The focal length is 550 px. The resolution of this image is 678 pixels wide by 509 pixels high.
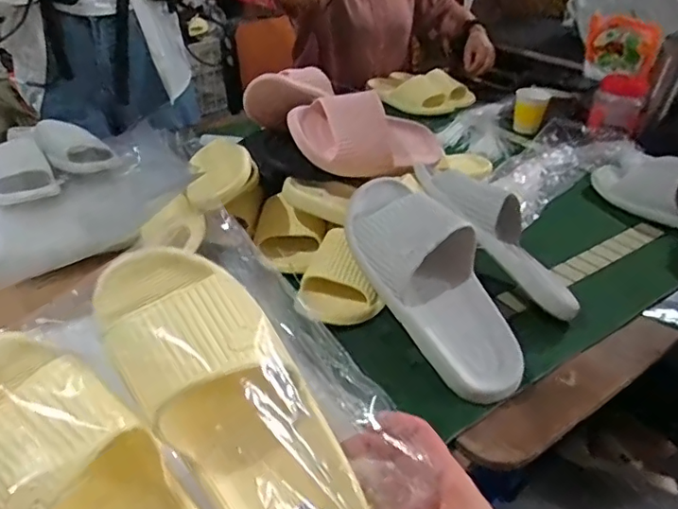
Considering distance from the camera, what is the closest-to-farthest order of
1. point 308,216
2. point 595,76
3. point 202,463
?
point 202,463
point 308,216
point 595,76

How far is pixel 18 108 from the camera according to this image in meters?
1.057

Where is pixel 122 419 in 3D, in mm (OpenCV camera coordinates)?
(-127, 97, 312)

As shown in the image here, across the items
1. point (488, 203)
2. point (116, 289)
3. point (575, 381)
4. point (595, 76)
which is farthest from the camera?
point (595, 76)

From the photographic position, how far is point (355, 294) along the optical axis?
67.6cm

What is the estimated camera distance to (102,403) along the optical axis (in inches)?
12.58

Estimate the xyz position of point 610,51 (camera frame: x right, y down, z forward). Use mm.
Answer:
(611, -459, 1275)

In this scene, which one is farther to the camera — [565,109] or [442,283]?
[565,109]

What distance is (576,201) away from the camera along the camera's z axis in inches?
41.71

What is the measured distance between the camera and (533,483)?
1.395m

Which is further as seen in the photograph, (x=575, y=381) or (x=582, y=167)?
(x=582, y=167)

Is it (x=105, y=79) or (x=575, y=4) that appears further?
(x=575, y=4)

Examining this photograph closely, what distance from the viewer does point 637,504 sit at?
1296 millimetres

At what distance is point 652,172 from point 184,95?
0.976 m

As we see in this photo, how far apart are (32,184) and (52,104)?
0.359m

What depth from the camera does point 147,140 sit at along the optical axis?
980 millimetres

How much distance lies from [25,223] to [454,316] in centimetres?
61.5

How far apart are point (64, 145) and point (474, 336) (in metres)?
0.737

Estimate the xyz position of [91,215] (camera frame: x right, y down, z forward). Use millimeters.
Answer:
(-362, -57, 777)

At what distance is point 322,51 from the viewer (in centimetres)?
136.7

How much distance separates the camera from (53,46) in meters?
1.035

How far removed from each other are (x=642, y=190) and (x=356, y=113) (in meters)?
0.592

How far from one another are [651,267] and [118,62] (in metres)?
1.021
